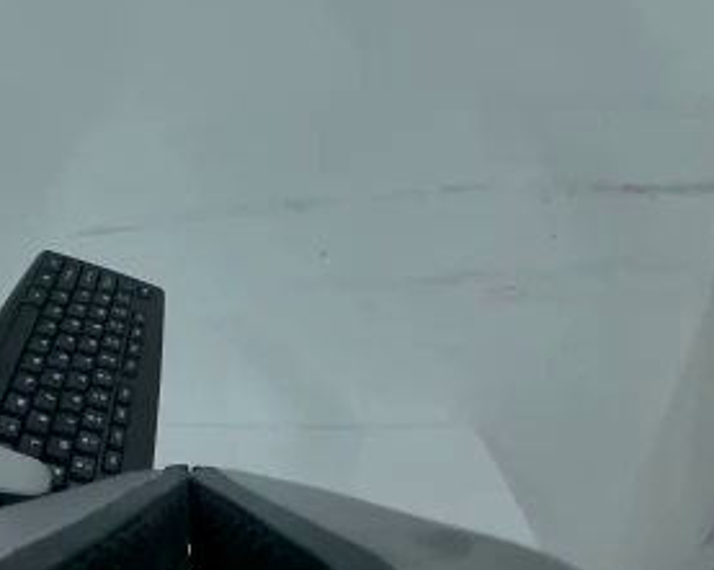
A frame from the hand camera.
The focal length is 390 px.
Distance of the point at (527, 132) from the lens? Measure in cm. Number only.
49.5
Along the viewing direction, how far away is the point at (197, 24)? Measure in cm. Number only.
40.4
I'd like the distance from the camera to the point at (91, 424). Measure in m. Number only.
0.223
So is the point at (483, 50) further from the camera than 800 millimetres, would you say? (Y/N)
N
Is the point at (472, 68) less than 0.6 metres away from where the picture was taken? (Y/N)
Y
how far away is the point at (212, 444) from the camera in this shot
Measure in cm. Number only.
54.4
